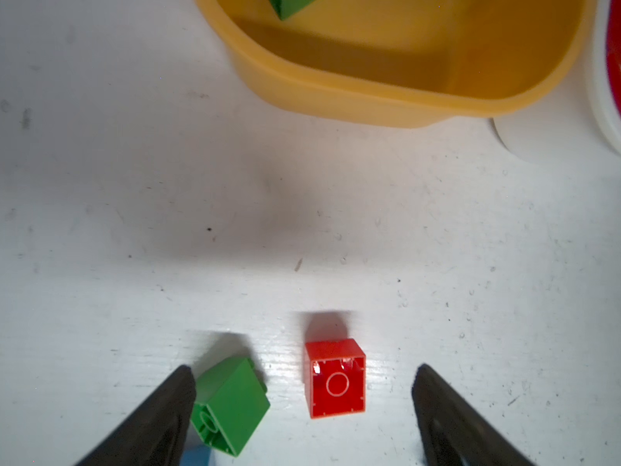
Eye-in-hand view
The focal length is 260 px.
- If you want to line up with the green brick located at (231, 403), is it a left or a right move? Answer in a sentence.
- Relative to the end effector, the green brick located at (231, 403) falls on the left.
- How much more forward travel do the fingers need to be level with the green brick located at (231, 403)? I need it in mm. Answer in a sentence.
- The approach depth from the fingertips to the green brick located at (231, 403) is about 21 mm.
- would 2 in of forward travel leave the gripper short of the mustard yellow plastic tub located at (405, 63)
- yes
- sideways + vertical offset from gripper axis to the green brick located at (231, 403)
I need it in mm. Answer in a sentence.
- Move the gripper 35 mm to the left and 47 mm down.
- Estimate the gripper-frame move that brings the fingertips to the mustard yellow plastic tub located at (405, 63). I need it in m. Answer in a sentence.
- You'd move 0.066 m to the right, 0.099 m up and 0.123 m forward.
